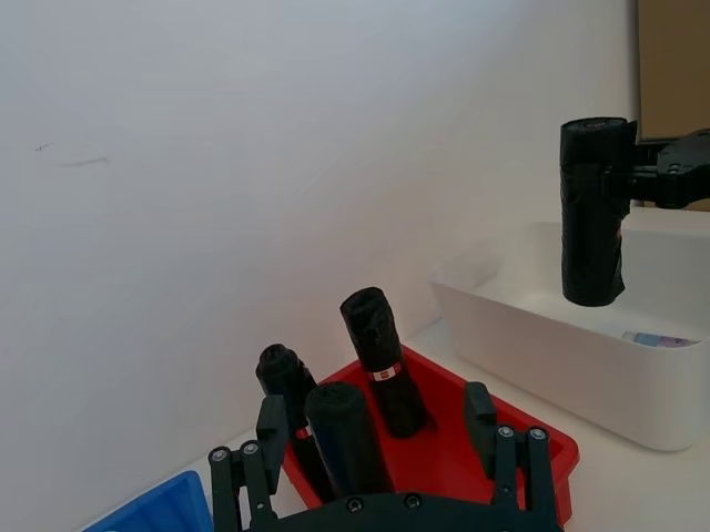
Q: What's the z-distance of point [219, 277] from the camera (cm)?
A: 48.7 centimeters.
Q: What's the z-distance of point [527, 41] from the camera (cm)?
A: 65.1 centimeters.
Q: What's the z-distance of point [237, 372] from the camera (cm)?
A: 51.9 centimeters.
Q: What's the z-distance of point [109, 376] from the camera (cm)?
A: 44.8 centimeters.
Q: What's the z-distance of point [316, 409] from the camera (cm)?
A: 27.6 centimeters.
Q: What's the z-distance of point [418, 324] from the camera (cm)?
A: 64.3 centimeters.
